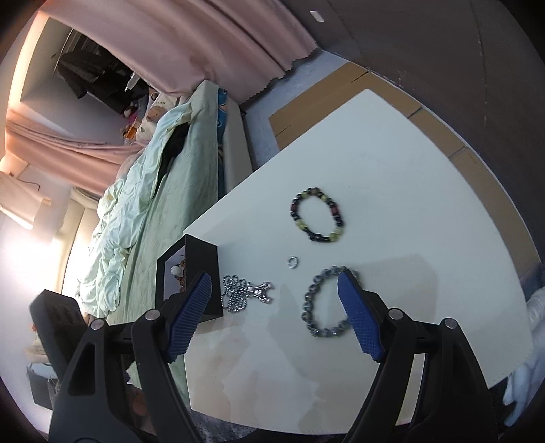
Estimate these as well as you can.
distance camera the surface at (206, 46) 102.8 centimeters
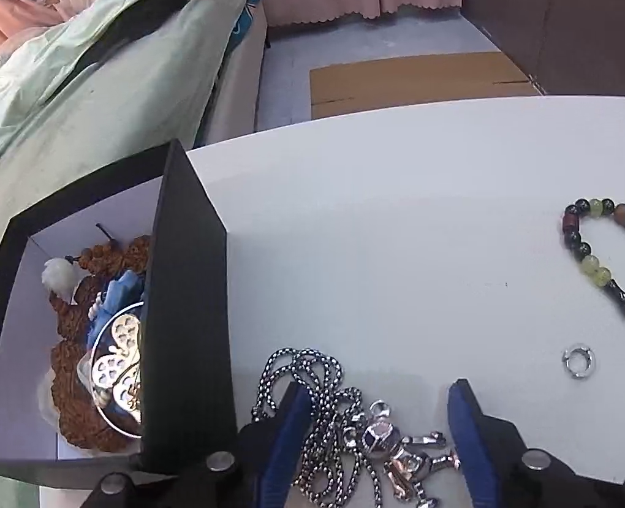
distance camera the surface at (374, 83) 107.5 centimeters
